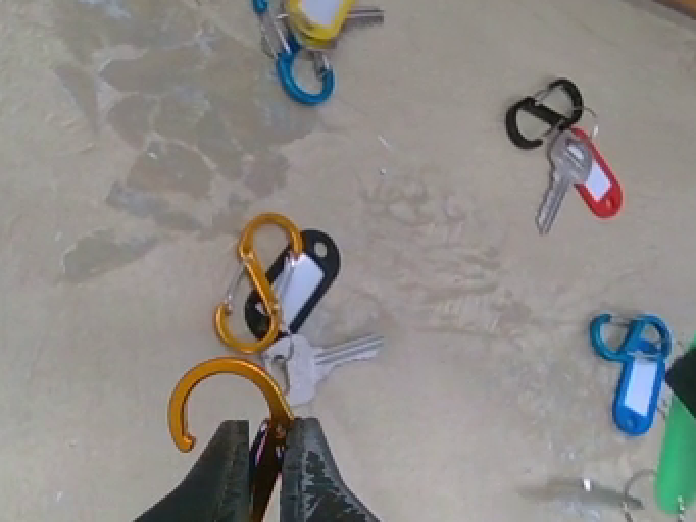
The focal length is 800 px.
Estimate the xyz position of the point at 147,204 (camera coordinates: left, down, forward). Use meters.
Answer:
(0.067, -0.019, 0.264)

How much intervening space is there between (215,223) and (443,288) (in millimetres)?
103

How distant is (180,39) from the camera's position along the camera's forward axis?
0.282 meters

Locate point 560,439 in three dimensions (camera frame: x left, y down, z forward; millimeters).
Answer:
(-93, 79, 349)

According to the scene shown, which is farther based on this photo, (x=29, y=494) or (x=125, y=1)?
(x=125, y=1)

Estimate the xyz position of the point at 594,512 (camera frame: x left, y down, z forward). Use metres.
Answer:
(-0.111, 0.113, 0.353)

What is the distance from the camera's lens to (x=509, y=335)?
13.50 inches

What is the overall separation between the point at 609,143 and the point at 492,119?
77mm

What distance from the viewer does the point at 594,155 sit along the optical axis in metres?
0.387

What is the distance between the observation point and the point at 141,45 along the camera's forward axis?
273 mm

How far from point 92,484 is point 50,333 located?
0.048 meters

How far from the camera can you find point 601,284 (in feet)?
1.247

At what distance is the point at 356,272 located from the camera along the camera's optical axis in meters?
0.305

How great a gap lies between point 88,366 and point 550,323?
0.206 metres

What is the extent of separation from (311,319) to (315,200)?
45mm

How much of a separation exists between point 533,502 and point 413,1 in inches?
8.63

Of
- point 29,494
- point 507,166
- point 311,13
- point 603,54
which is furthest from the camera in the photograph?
point 603,54

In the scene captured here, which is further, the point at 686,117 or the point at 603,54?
the point at 686,117

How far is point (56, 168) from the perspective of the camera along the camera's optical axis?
0.819 feet

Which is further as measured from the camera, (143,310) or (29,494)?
(143,310)

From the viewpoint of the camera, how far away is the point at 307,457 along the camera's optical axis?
11.8 cm

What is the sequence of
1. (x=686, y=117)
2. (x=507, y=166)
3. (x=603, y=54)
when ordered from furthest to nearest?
1. (x=686, y=117)
2. (x=603, y=54)
3. (x=507, y=166)

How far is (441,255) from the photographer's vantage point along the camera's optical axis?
330 millimetres
